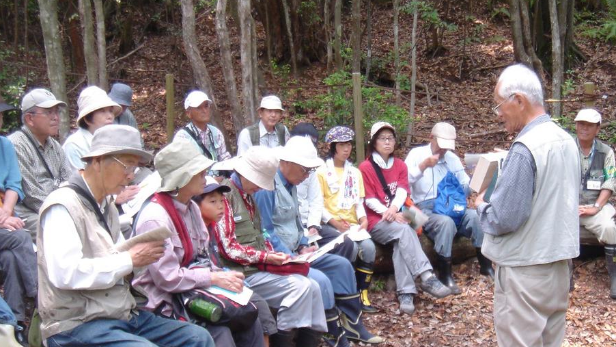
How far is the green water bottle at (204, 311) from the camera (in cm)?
365.2
